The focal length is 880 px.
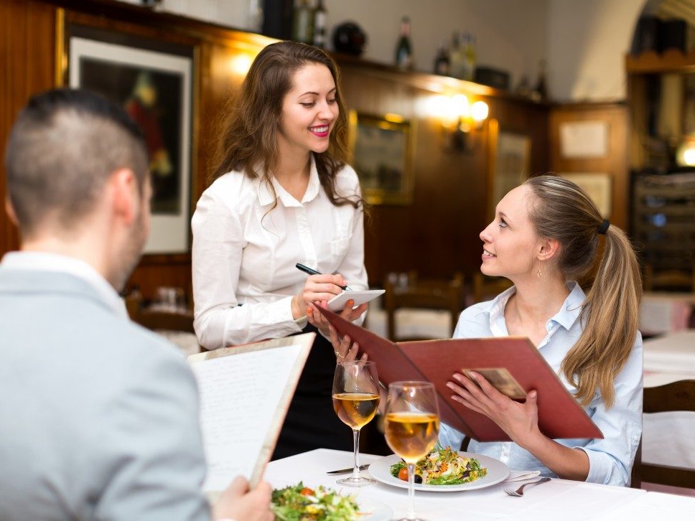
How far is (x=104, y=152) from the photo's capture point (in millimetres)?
970

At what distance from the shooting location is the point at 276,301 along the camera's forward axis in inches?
91.1

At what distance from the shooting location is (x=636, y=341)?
1980 millimetres

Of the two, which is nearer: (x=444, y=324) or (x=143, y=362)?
(x=143, y=362)

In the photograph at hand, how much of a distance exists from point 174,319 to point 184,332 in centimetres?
49

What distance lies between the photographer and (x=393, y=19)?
7.32m

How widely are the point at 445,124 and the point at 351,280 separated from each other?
17.8ft

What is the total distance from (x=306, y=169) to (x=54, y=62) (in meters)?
2.61

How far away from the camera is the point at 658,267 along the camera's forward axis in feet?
29.6

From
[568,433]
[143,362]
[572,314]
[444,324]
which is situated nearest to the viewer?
[143,362]

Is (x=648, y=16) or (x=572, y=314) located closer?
(x=572, y=314)

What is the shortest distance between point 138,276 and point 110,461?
4.28m

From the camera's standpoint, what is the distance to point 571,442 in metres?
1.94

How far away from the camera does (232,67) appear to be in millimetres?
5548

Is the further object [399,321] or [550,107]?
[550,107]

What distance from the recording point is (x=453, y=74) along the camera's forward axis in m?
7.72

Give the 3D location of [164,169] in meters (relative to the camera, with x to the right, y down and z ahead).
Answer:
(-1.07, -0.53, 5.16)

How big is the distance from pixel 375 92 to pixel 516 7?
2.96 meters

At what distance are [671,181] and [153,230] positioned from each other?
5.81m

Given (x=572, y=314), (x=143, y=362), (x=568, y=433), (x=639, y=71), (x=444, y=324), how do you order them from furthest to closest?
(x=639, y=71), (x=444, y=324), (x=572, y=314), (x=568, y=433), (x=143, y=362)

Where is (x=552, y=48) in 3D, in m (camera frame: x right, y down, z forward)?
(2.23, -2.31, 9.55)

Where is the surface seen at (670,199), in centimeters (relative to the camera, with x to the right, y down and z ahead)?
(327, -61, 887)

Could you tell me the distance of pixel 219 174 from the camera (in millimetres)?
2368
